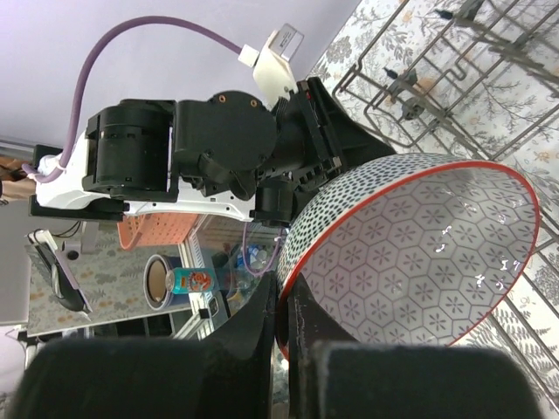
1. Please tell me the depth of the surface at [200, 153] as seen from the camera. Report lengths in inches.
9.0in
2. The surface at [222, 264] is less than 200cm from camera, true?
yep
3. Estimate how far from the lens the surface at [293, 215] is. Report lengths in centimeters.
60.1cm
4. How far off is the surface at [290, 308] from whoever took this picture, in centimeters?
8.4cm
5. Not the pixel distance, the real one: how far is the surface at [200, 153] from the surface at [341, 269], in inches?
4.9in
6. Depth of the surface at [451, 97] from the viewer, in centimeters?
47.9cm
